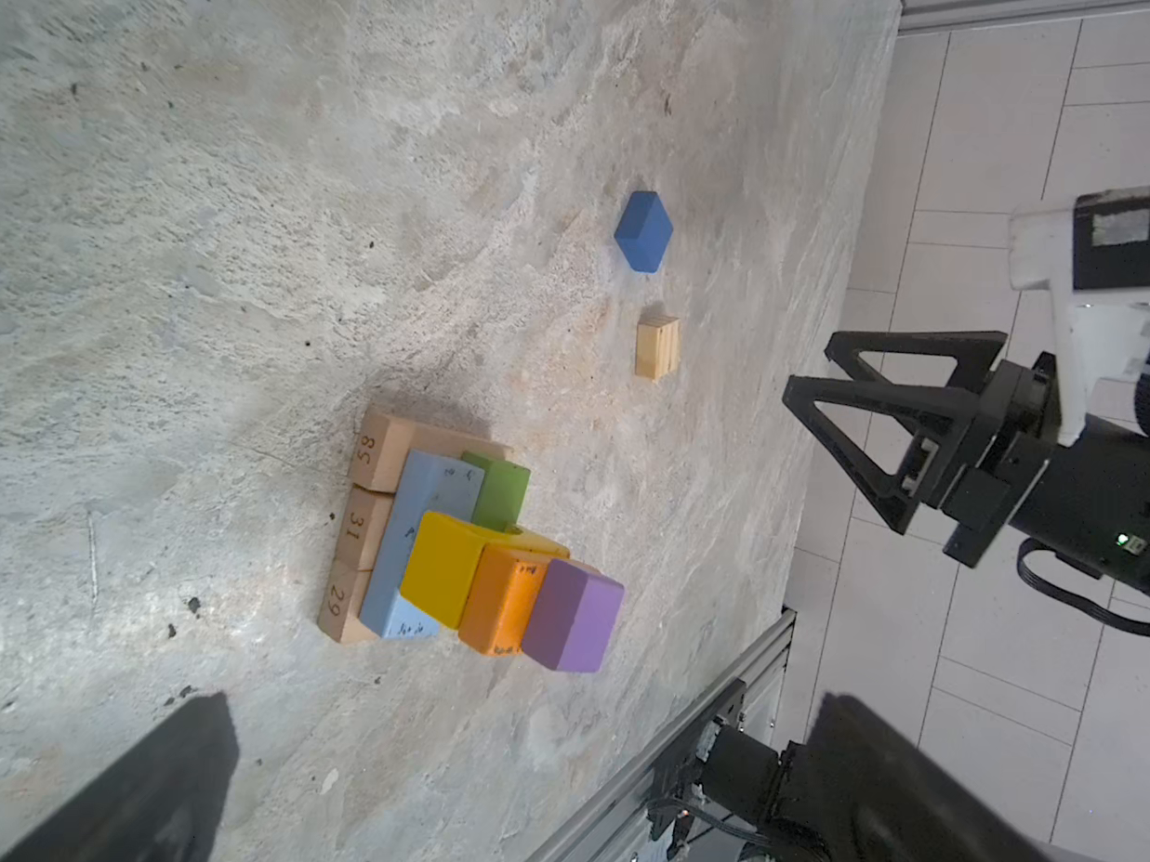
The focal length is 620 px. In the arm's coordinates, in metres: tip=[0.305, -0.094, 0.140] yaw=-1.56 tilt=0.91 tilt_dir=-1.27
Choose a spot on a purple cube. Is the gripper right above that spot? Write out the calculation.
Purple cube: at (572, 614)
Where the gripper would land: (147, 494)
Offset right in the picture ≈ 0.084 m
Offset up in the picture ≈ -0.043 m
Picture right, in the arm's axes = (cos(yaw), sin(yaw)) = (cos(-1.56), sin(-1.56)) = (0.011, -1.000)
Picture up, in the arm's axes = (-sin(yaw), cos(yaw)) = (1.000, 0.011)
Move = offset right * picture right + offset up * picture up = 0.084 * (0.011, -1.000) + (-0.043) * (1.000, 0.011) = (-0.042, -0.084) m
Target = tip + move = (0.305, -0.094) + (-0.042, -0.084) = (0.263, -0.178) m
Length of the move = sqrt((-0.042)^2 + (-0.084)^2) = 0.094 m
Lined up (within 0.02 m)? 0.094 >= 0.02, so no
